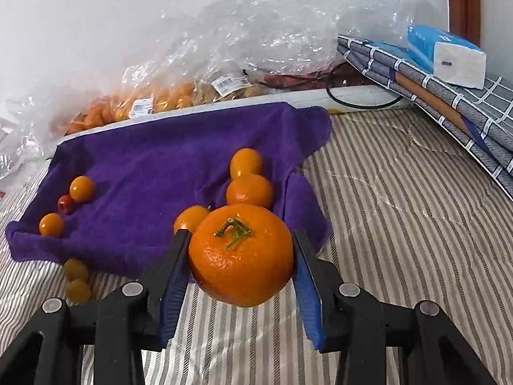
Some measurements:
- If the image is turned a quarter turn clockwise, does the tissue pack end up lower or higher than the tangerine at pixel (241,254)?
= lower
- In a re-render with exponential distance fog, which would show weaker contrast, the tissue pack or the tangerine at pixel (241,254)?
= the tissue pack
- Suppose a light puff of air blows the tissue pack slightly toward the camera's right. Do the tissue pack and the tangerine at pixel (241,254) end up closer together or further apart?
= further apart
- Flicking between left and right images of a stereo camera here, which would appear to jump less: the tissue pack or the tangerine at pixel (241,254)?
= the tissue pack
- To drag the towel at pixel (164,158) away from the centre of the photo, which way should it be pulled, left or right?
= left
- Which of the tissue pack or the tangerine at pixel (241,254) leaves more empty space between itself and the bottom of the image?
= the tissue pack
